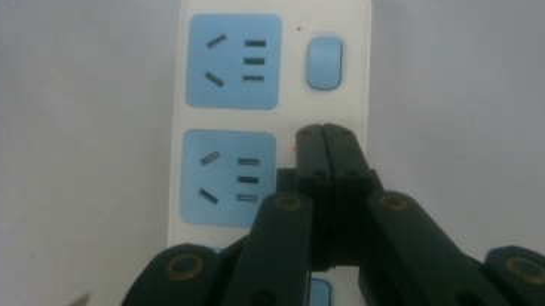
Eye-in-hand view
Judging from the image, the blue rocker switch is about 0.018 m long.
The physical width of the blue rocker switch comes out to 0.011 m.
